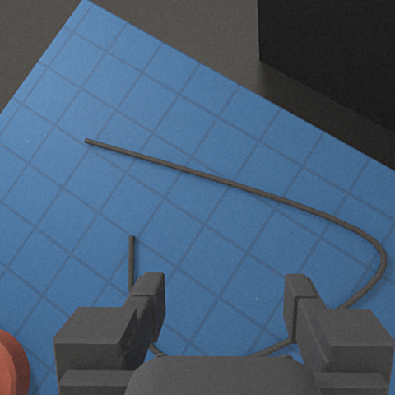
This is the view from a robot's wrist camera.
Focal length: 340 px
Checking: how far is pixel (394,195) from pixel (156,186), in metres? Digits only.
0.214
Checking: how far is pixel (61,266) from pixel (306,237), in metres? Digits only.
0.228
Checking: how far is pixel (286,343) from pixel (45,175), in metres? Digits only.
0.275
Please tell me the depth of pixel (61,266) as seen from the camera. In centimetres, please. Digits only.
33.0
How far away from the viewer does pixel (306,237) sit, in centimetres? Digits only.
28.8
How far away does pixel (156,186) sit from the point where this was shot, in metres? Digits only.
0.323
